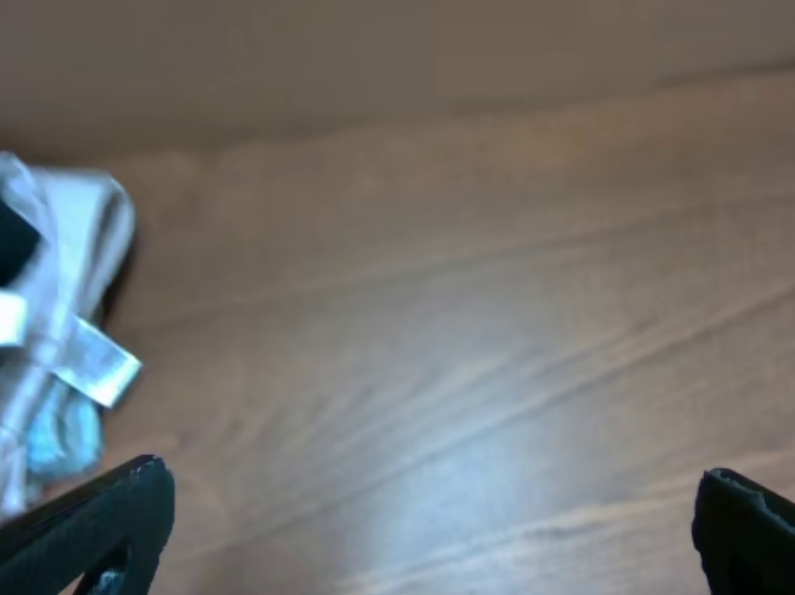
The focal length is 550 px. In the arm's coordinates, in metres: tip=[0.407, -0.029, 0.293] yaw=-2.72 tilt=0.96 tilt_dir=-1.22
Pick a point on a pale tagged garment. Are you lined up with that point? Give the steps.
Pale tagged garment: at (56, 350)
Spot straight below the gripper: (386, 565)
Offset right in the picture ≈ -0.208 m
Offset up in the picture ≈ 0.110 m
Picture right, in the arm's axes = (cos(yaw), sin(yaw)) = (cos(-2.72), sin(-2.72)) = (-0.912, -0.409)
Picture up, in the arm's axes = (-sin(yaw), cos(yaw)) = (0.409, -0.912)
Move = offset right · picture right + offset up · picture up = -0.208 · (-0.912, -0.409) + 0.110 · (0.409, -0.912) = (0.235, -0.015) m
Goal = tip + move = (0.407, -0.029) + (0.235, -0.015) = (0.642, -0.044) m
Length of the move = √(0.235² + (-0.015)²) = 0.235 m
Lined up (within 0.02 m)? 0.235 ≥ 0.02, so no
